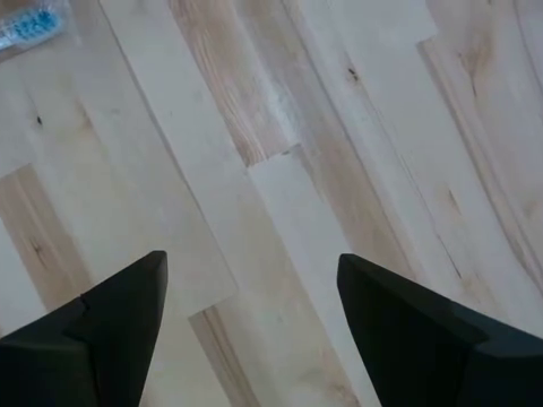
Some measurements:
how far is the toothbrush at pixel x=33, y=27 in front of gripper along the direction its pointing
Report lengths in inches. No need to be exact. Number only.
7
in gripper-cam coordinates, is the toothbrush at pixel x=33, y=27 an up move or a down move?
up
Is the toothbrush at pixel x=33, y=27 rightward of where the gripper currently is? Return a boolean.
false
